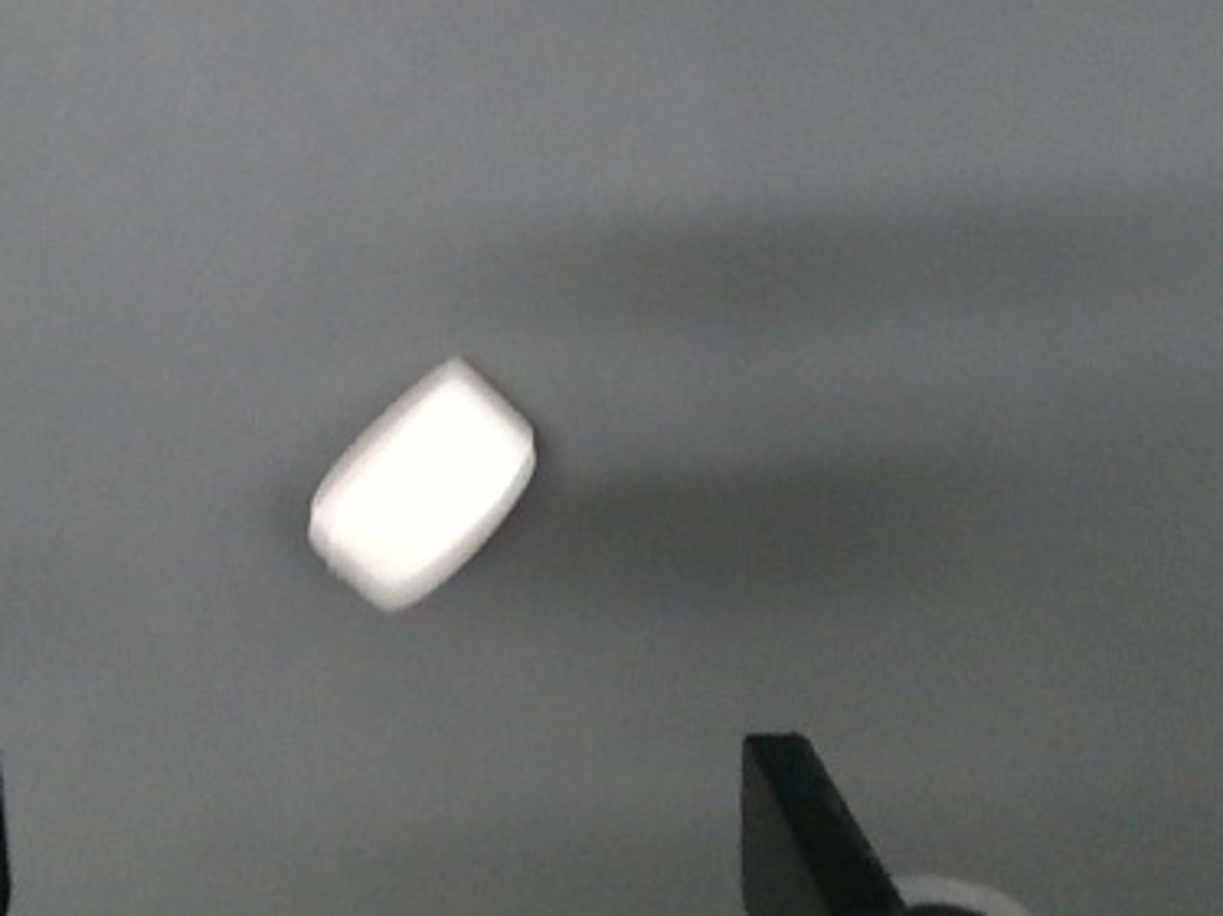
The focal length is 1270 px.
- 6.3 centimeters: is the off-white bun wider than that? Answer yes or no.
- No.
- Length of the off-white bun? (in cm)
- 6.9 centimeters.
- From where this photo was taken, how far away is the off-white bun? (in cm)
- 34.9 centimeters.
